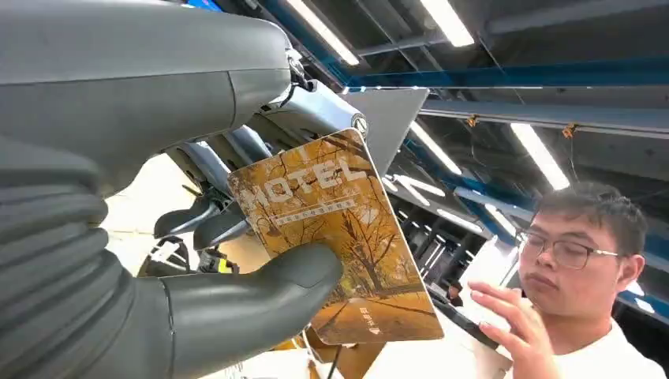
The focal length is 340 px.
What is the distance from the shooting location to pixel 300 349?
1.627 ft

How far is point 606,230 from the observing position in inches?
19.73

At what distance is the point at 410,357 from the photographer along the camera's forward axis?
0.379 meters

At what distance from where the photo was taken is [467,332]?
1.314ft

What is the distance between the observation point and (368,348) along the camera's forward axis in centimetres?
58.8

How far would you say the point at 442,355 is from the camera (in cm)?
39.3

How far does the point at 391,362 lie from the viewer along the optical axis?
0.373 m
